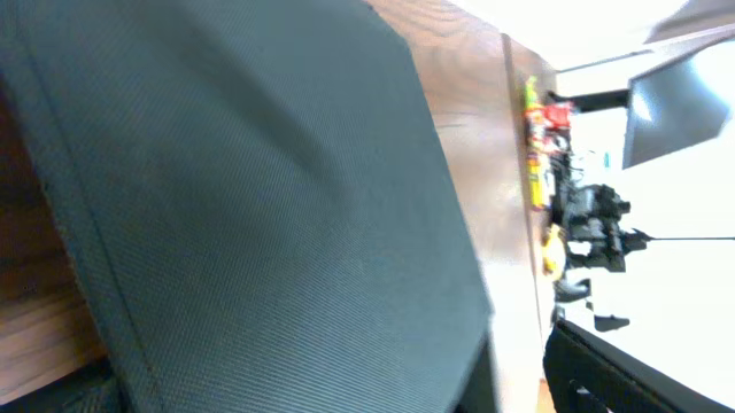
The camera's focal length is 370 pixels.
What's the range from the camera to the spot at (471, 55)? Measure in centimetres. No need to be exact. 55 centimetres.
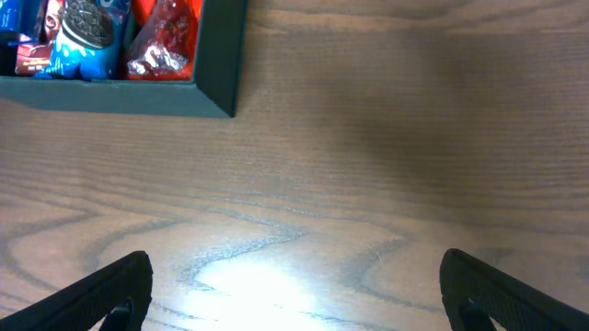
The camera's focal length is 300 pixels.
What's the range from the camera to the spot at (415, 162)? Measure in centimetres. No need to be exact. 25 centimetres.
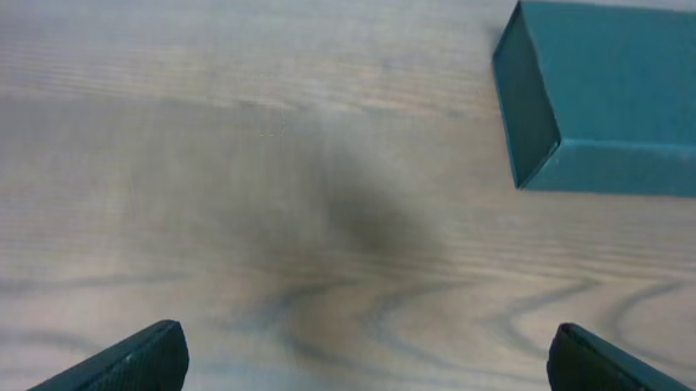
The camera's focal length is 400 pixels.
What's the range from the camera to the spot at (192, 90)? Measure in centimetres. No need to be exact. 42 centimetres.
